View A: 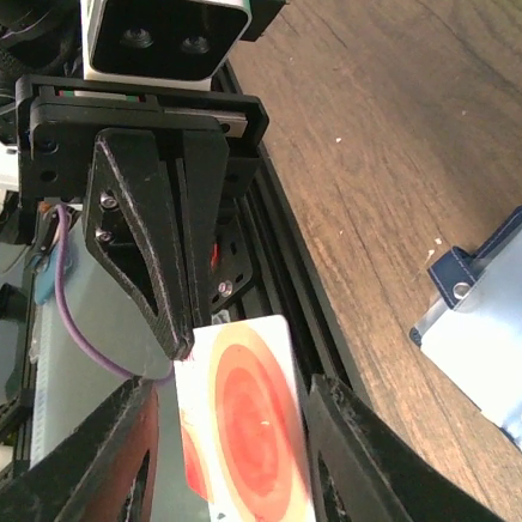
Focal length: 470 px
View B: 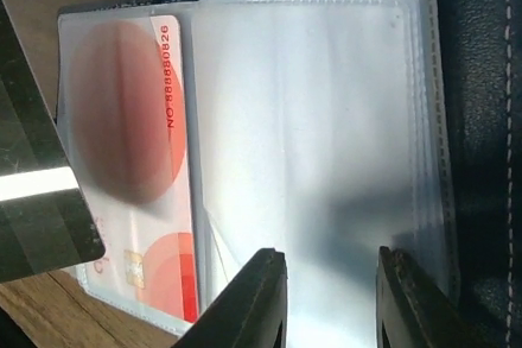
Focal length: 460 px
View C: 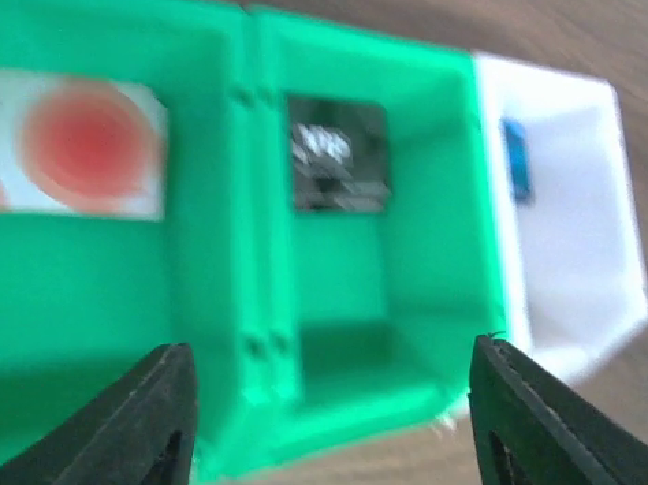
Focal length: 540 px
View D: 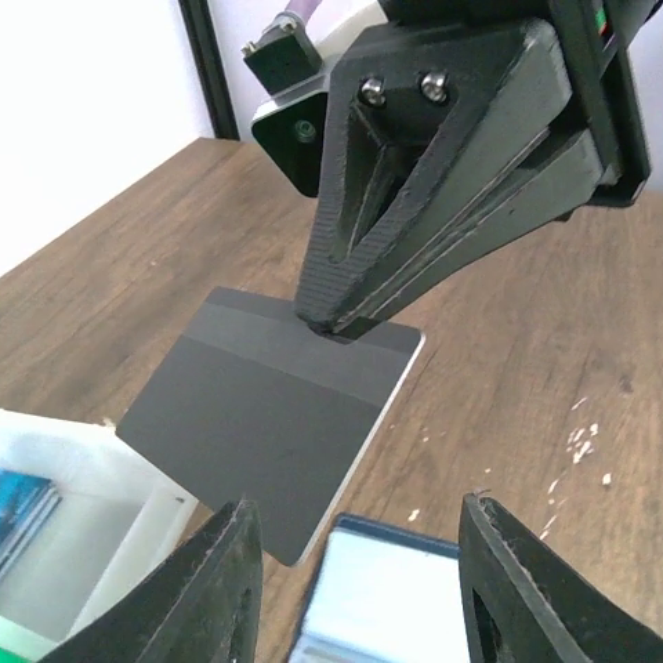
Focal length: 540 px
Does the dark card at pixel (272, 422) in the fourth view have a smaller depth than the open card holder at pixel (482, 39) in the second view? no
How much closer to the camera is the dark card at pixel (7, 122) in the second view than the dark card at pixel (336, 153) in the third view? 172mm
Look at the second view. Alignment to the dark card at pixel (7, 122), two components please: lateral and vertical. left by 77mm / up by 23mm
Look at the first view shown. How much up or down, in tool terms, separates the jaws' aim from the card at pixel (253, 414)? down by 18mm
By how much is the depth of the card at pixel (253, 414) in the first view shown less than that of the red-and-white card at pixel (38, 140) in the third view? 100mm
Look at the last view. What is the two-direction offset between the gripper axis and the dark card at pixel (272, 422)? left by 20mm / up by 1mm
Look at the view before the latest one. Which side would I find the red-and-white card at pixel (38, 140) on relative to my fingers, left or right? left
